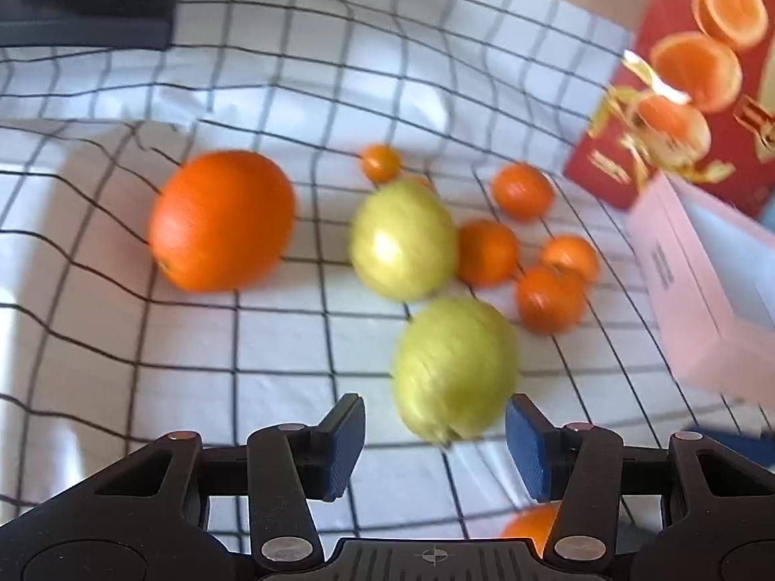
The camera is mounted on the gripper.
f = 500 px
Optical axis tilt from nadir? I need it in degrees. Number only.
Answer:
47
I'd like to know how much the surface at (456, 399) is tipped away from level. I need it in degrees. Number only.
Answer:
50
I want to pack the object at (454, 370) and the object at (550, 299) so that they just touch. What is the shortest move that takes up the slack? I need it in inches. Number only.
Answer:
2.8
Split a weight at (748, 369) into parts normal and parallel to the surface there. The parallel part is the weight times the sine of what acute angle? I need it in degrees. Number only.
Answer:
90
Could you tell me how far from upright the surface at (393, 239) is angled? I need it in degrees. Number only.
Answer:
38
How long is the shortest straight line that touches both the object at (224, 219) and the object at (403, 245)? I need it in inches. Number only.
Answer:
1.3
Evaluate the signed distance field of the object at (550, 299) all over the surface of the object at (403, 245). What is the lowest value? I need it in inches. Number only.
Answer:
2.0
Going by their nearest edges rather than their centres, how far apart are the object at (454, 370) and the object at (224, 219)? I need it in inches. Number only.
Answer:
2.9
